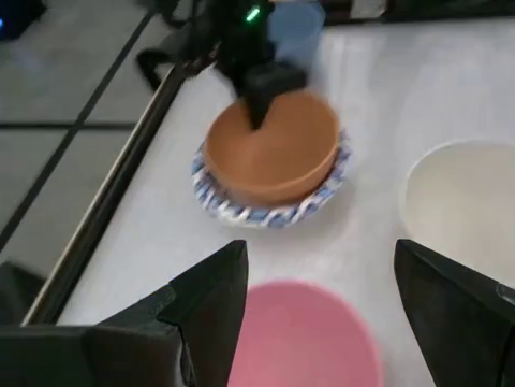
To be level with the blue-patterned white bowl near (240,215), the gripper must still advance 24.6 cm.
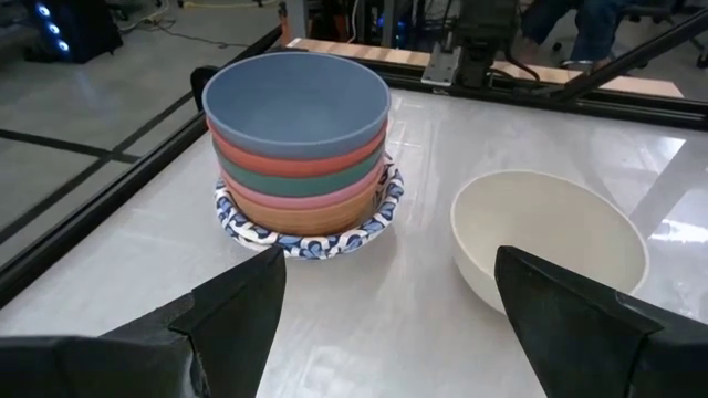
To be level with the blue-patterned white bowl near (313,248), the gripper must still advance 18.4 cm.
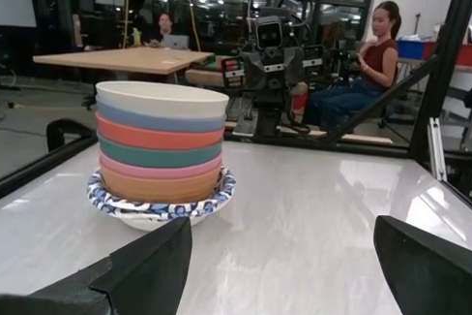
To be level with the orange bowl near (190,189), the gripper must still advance 26.5 cm.
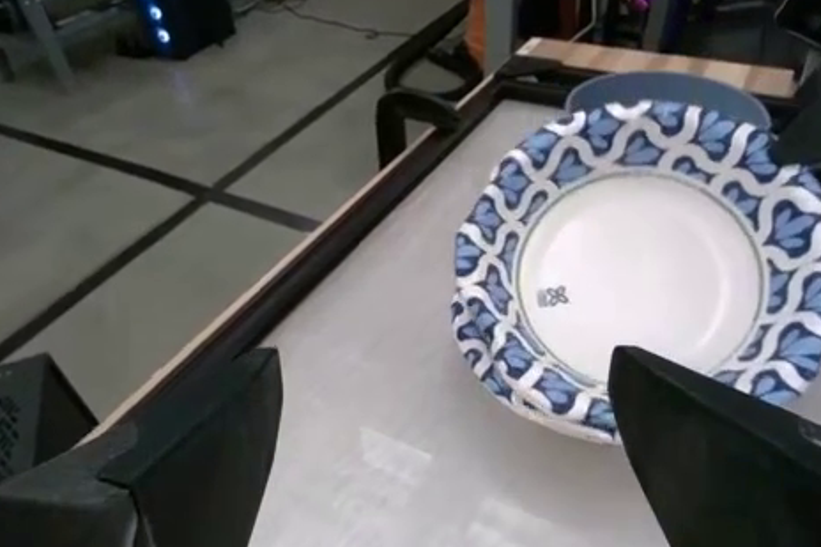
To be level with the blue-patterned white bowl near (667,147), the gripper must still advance 23.3 cm.
